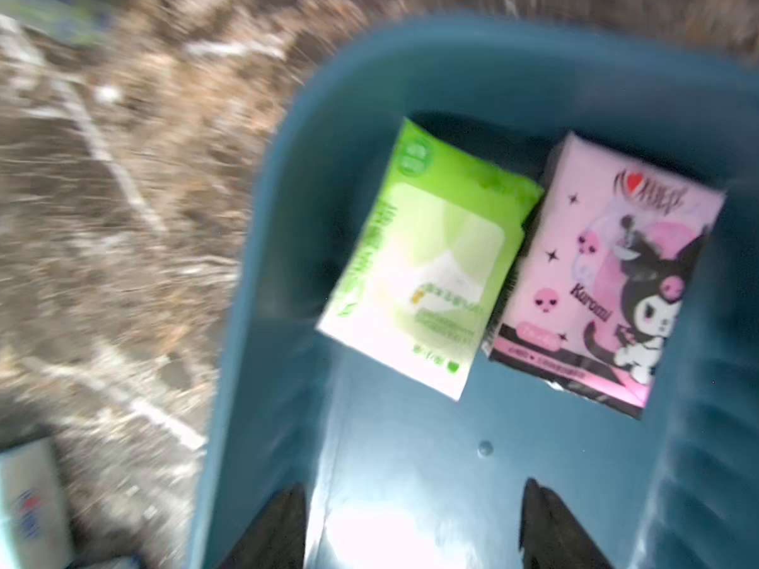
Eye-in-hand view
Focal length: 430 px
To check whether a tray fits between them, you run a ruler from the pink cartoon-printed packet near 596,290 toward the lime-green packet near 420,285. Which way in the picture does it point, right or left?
left

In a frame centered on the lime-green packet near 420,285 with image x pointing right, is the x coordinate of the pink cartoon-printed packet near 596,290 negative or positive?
positive

